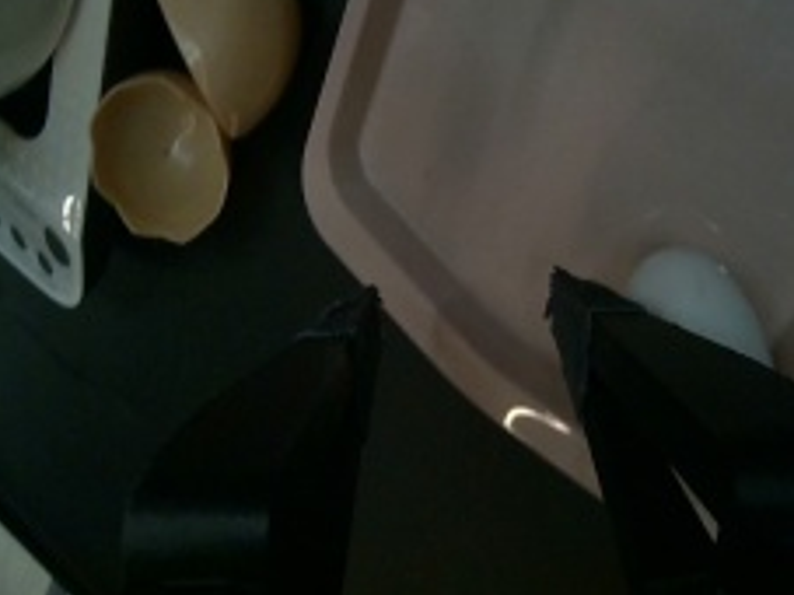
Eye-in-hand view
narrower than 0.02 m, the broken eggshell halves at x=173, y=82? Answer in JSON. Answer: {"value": false}
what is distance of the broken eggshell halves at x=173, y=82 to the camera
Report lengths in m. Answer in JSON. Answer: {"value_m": 0.163}
